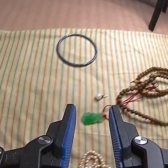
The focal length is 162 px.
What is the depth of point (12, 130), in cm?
18.6
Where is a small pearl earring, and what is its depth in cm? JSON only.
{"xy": [99, 96], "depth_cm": 23.7}
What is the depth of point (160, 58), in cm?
30.8
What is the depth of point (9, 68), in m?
0.230
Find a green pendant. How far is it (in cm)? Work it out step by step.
Pixel: (91, 118)
Edges: (81, 118), (104, 118)
Span in pixels = 104 - 81 = 23 px
Real span ≈ 3.3 cm
Depth = focal length * real span / span in pixels = 162 * 3.3 / 23 = 23.2 cm
